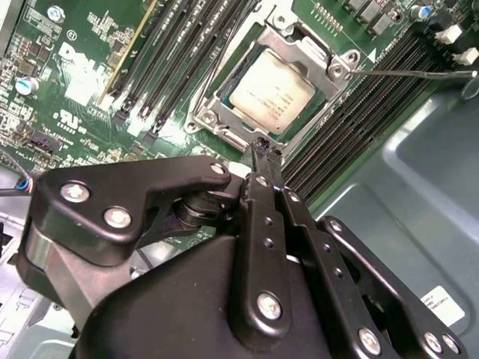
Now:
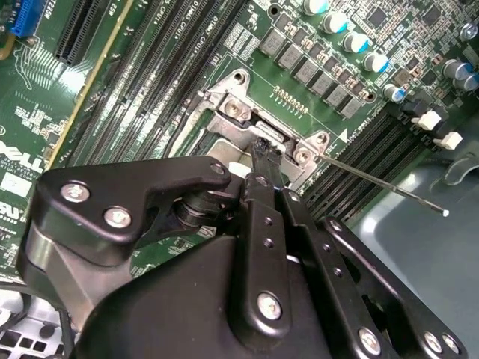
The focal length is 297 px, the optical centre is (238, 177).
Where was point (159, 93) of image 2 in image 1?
[215, 4]
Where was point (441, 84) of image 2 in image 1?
[462, 7]
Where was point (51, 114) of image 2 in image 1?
[118, 21]
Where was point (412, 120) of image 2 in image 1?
[436, 35]
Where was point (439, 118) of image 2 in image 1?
[460, 32]
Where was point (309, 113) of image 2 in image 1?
[343, 31]
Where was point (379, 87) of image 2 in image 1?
[406, 8]
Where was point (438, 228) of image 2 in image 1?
[456, 136]
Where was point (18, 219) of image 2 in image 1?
[76, 129]
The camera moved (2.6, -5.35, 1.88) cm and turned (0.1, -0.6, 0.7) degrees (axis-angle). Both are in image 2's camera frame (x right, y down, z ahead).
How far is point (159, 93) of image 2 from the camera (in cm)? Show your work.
In image 1: (215, 4)
Lens distortion: small
Corrected for the turn = (215, 4) rotated by (-0.1, 0.6, -0.7) degrees = (216, 5)
Parallax in y = 5 − 93 = -88 px
Pixels from centre = 5 − 177 = -172 px
Depth = (focal length × move down − pixels from centre × move ahead) ÷ parallax = (297 × (-5.35) − (-172) × 1.88) ÷ (-88) = (-1588.95 − (-323.36)) ÷ (-88) = -1265.59 ÷ (-88) = 14.4 cm
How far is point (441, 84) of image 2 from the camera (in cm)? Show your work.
In image 1: (462, 7)
Lens distortion: small
Corrected for the turn = (462, 7) rotated by (-0.1, 0.6, -0.7) degrees = (465, 4)
Parallax in y = 4 − 84 = -80 px
Pixels from centre = 4 − 177 = -173 px
Depth = (focal length × move down − pixels from centre × move ahead) ÷ parallax = (297 × (-5.35) − (-173) × 1.88) ÷ (-80) = (-1588.95 − (-325.24)) ÷ (-80) = -1263.71 ÷ (-80) = 15.8 cm
